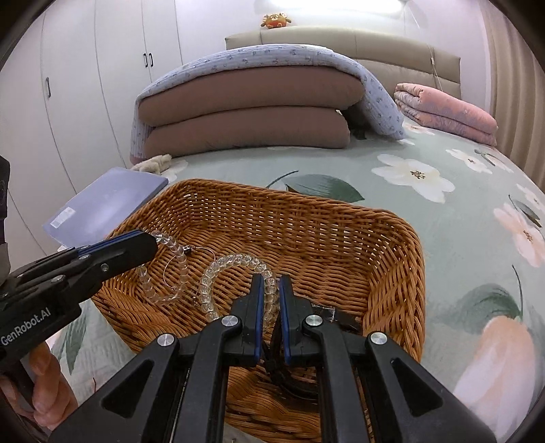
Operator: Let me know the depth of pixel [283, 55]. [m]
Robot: 0.375 metres
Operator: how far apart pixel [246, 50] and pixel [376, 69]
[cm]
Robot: 122.9 centimetres
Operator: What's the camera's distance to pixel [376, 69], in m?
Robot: 1.022 metres
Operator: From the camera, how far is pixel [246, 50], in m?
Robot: 0.377 metres
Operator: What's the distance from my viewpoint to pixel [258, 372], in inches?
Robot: 5.1 inches
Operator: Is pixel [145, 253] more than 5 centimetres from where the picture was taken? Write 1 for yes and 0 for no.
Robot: 1
